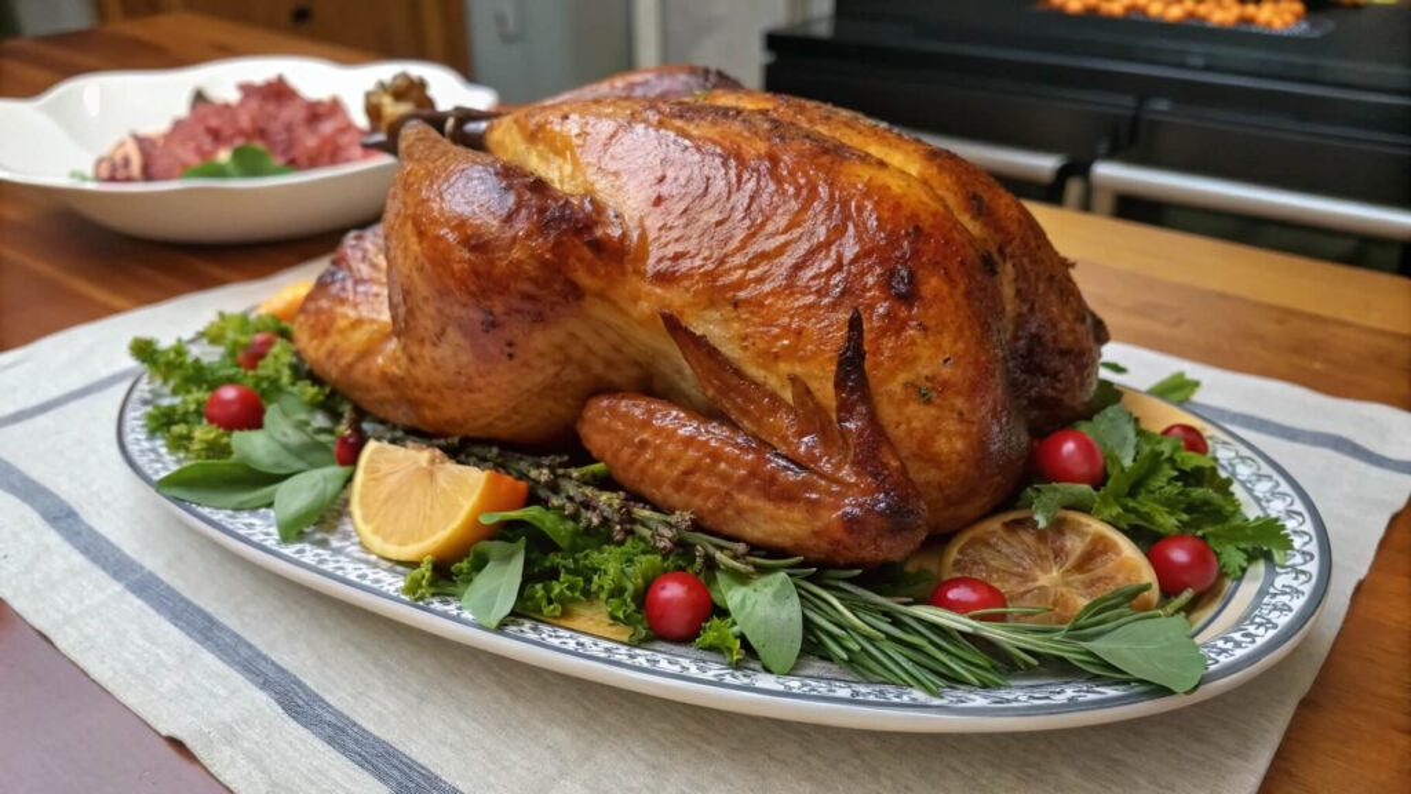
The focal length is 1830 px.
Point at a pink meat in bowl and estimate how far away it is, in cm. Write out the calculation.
Pixel: (234, 127)
Opposite edges: (99, 159), (350, 119)
Size in pixels = sqrt((350 - 99)^2 + (159 - 119)^2) = 254 px
Actual size ≈ 16.8 cm
Depth = focal length * actual size / size in pixels = 1830 * 16.8 / 254 = 121.0 cm
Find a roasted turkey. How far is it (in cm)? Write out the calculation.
Pixel: (718, 310)
Opposite edges: (341, 248), (1092, 374)
Size in pixels = sqrt((1092 - 341)^2 + (374 - 248)^2) = 761 px
Actual size ≈ 31.1 cm
Depth = focal length * actual size / size in pixels = 1830 * 31.1 / 761 = 74.8 cm
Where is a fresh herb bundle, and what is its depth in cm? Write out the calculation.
Pixel: (804, 596)
Opposite edges: (392, 432), (1198, 680)
Size in pixels = sqrt((1198 - 392)^2 + (680 - 432)^2) = 843 px
Actual size ≈ 31.6 cm
Depth = focal length * actual size / size in pixels = 1830 * 31.6 / 843 = 68.6 cm
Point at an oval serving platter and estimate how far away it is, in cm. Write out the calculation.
Pixel: (812, 688)
Opposite edges: (134, 467), (1302, 637)
Size in pixels = sqrt((1302 - 134)^2 + (637 - 467)^2) = 1180 px
Actual size ≈ 43.8 cm
Depth = focal length * actual size / size in pixels = 1830 * 43.8 / 1180 = 67.9 cm
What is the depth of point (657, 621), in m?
0.69
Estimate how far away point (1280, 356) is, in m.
1.00
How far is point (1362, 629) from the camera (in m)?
0.75
